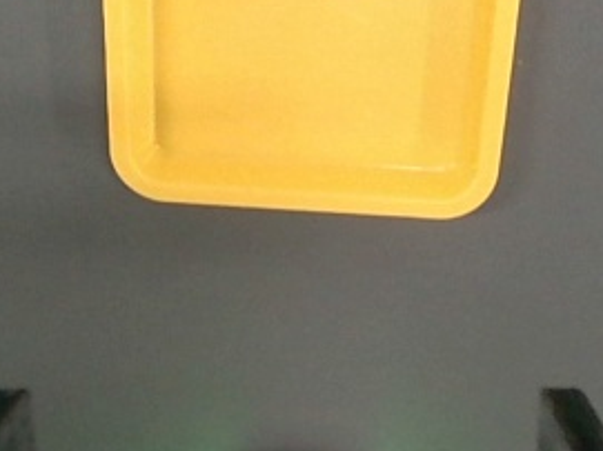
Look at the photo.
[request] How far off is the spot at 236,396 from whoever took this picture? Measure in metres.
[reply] around 0.713m
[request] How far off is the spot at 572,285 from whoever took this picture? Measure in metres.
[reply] around 0.647m
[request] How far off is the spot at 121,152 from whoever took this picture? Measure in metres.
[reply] around 0.597m
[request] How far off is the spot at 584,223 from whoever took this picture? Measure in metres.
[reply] around 0.624m
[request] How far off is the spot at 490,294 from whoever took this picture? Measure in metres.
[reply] around 0.655m
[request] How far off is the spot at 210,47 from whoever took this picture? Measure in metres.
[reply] around 0.583m
